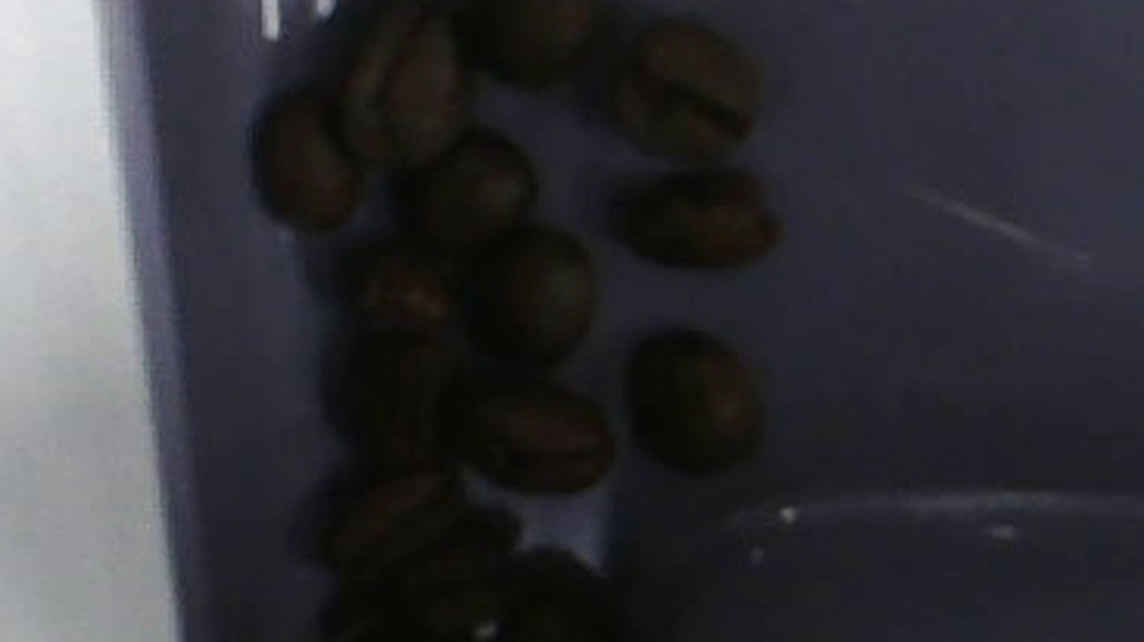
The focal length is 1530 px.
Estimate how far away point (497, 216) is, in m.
0.107
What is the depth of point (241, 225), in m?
0.110
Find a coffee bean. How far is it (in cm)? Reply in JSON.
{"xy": [693, 394], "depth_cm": 11.2}
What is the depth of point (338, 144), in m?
0.104
